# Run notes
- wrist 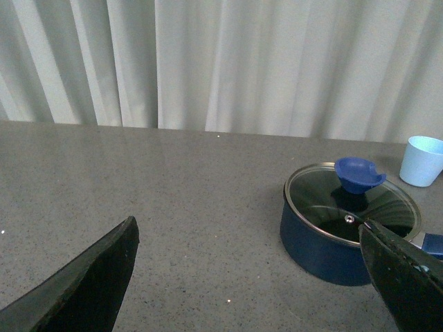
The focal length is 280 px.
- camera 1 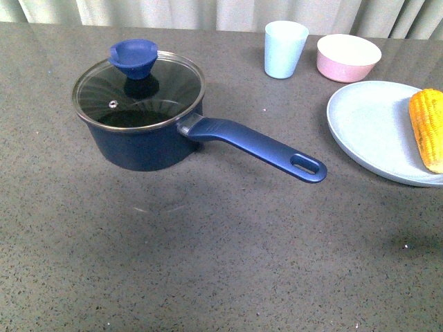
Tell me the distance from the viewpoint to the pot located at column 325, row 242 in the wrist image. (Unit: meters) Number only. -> 0.318
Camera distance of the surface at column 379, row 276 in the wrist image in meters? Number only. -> 0.089
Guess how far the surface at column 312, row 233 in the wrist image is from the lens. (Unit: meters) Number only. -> 0.326
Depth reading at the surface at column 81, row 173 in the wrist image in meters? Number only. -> 0.563
